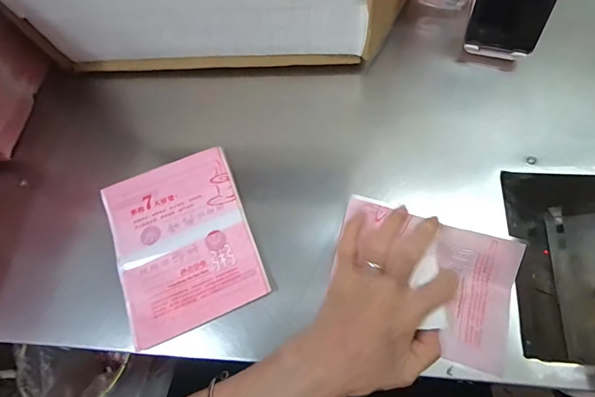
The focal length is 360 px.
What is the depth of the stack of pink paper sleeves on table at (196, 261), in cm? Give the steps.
Edge pixels: (148, 170), (202, 325)
Physical size ≈ 15.7 cm
Size in the image = √((202 - 148)² + (325 - 170)²) = 164 px
Depth = focal length × physical size / size in the image = 360 × 15.7 / 164 = 34.5 cm
